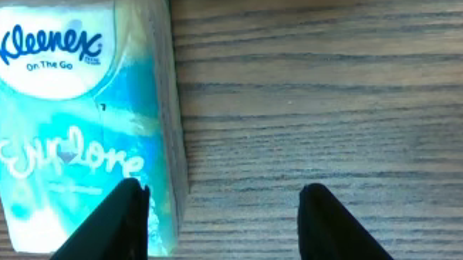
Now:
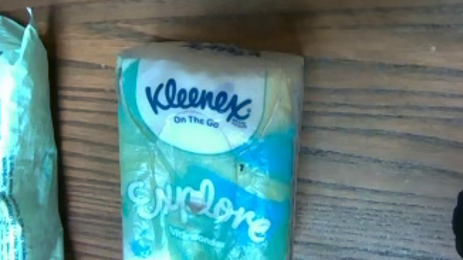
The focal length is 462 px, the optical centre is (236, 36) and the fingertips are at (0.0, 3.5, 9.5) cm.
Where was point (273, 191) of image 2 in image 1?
[140, 126]
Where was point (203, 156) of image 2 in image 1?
[64, 102]
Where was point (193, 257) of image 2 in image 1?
[75, 210]
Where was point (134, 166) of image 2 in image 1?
out of view
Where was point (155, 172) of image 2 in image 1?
[20, 127]
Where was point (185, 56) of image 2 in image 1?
[32, 0]
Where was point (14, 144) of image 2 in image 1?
out of view
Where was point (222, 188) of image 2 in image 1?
[89, 132]
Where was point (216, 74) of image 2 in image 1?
[62, 13]
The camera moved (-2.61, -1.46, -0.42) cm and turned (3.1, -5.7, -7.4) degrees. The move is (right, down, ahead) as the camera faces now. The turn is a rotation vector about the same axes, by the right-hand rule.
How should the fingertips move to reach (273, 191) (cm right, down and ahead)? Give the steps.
In image 1: (140, 126)
Lens distortion: small
With the camera's turn undone = (140, 126) rotated by (-3.1, 5.7, 7.4) degrees = (174, 140)
Parallax in x = 174 − 273 = -99 px
Pixels from centre = 174 − 236 = -62 px
Depth = (focal length × move right − pixels from centre × move ahead) ÷ parallax = (462 × (-2.61) − (-62) × (-0.42)) ÷ (-99) = (-1205.82 − 26.04) ÷ (-99) = -1231.86 ÷ (-99) = 12.4 cm
Right of the camera = (x − centre x) × depth ÷ focal length = (273 − 236) × 12.4 ÷ 462 = 1.0 cm
Down from the camera = (y − centre y) × depth ÷ focal length = (191 − 36) × 12.4 ÷ 462 = 4.2 cm
Offset = (right, down, depth) − fingertips = (1.0, 4.2, 12.4) − (0.0, 3.5, 9.5) = (1.0, 0.7, 2.9) cm
Between the fingers? no
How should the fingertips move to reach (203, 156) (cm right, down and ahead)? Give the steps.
In image 1: (64, 102)
Lens distortion: small
With the camera's turn undone = (64, 102) rotated by (-3.1, 5.7, 7.4) degrees = (105, 106)
Parallax in x = 105 − 203 = -98 px
Pixels from centre = 105 − 236 = -131 px
Depth = (focal length × move right − pixels from centre × move ahead) ÷ parallax = (462 × (-2.61) − (-131) × (-0.42)) ÷ (-98) = (-1205.82 − 55.02) ÷ (-98) = -1260.84 ÷ (-98) = 12.9 cm
Right of the camera = (x − centre x) × depth ÷ focal length = (203 − 236) × 12.9 ÷ 462 = -0.9 cm
Down from the camera = (y − centre y) × depth ÷ focal length = (156 − 36) × 12.9 ÷ 462 = 3.4 cm
Offset = (right, down, depth) − fingertips = (-0.9, 3.4, 12.9) − (0.0, 3.5, 9.5) = (-0.9, -0.1, 3.4) cm
Between the fingers? no
